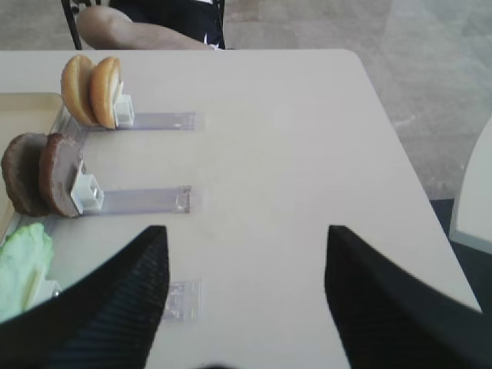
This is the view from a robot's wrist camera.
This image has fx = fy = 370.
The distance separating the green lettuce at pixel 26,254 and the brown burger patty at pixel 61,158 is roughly 11.0 centimeters.
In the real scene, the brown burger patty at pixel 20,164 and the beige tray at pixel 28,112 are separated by 22.2 centimeters, point to point.
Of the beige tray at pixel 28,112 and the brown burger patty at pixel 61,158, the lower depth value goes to the brown burger patty.
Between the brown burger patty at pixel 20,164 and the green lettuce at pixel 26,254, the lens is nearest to the green lettuce.
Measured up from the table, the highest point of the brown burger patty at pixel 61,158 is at 9.4 centimeters.
